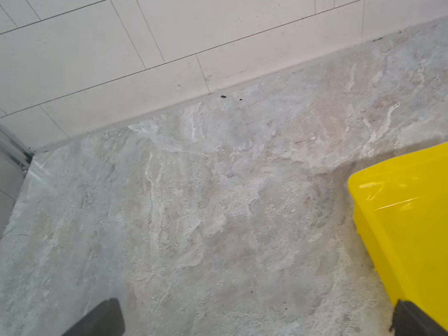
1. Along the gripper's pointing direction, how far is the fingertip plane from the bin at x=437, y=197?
21.5 cm
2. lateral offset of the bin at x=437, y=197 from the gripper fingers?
right by 21.5 cm
